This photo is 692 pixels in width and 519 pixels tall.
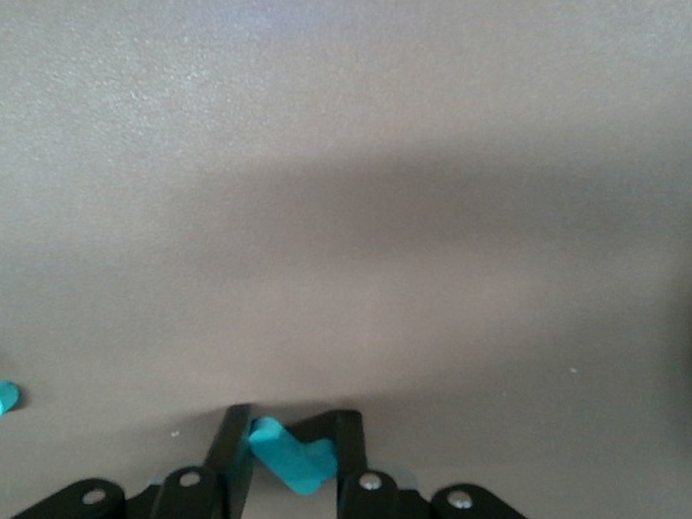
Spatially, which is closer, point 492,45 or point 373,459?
point 492,45

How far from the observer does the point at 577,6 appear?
13.3cm

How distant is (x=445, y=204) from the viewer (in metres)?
0.143

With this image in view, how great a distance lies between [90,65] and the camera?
0.135 meters

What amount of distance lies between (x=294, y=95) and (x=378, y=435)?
10.0 cm

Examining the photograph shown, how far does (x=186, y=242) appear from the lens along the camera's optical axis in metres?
0.145

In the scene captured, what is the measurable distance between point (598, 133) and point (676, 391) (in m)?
0.079

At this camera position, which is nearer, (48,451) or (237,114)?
(237,114)

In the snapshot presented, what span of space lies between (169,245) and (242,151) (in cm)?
3.3

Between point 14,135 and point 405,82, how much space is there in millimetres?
106

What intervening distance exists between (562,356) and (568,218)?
0.132ft

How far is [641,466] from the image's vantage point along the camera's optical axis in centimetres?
16.0

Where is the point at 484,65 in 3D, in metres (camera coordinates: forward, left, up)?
(0.136, -0.036, 0.050)

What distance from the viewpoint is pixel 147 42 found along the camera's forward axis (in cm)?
13.4

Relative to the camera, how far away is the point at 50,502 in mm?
108

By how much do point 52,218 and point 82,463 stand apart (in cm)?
7.6

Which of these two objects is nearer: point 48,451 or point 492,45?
point 492,45

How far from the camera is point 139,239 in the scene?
14.4 cm

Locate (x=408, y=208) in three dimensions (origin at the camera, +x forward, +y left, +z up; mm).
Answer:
(143, -17, 14)

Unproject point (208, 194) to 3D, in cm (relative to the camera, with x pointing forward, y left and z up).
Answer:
(14.2, 3.7, 1.8)

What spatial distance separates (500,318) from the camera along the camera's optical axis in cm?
15.0
